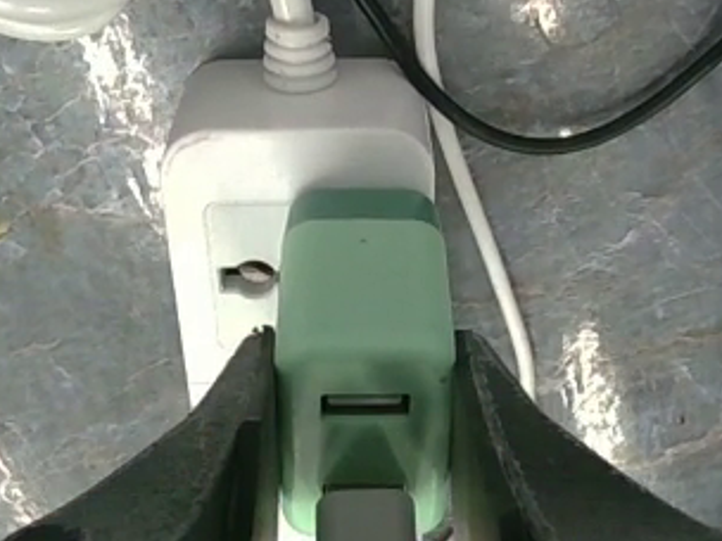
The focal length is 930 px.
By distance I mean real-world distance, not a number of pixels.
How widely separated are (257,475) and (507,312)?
5.08 inches

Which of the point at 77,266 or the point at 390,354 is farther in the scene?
the point at 77,266

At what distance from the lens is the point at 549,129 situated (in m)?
0.19

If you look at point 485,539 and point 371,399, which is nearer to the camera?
point 485,539

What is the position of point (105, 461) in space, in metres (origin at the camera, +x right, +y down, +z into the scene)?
(-0.066, 0.049, 0.243)

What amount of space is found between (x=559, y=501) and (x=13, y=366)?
17.5cm

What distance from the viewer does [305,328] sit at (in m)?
0.13

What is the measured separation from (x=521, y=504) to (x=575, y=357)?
5.88 inches

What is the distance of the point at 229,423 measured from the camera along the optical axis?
0.10 metres

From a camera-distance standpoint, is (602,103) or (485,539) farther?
(602,103)

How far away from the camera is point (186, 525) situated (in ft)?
0.25

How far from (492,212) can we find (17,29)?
0.10 metres

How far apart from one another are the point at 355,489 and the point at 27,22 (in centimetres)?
8.7

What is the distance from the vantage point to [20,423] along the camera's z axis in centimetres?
23.5

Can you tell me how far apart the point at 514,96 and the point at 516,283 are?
1.84 inches

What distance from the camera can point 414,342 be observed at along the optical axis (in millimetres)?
131

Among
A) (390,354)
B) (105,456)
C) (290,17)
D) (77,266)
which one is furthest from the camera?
(105,456)

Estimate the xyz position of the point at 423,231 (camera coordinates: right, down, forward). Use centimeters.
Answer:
(1.0, -0.6, 14.5)

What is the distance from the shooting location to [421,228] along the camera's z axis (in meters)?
0.15

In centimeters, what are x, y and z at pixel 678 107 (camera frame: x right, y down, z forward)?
(6.5, -3.4, 18.8)

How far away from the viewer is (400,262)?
0.14m

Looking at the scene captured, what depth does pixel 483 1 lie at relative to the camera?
175mm

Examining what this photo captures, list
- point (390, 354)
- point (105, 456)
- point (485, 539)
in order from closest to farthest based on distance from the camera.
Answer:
point (485, 539), point (390, 354), point (105, 456)
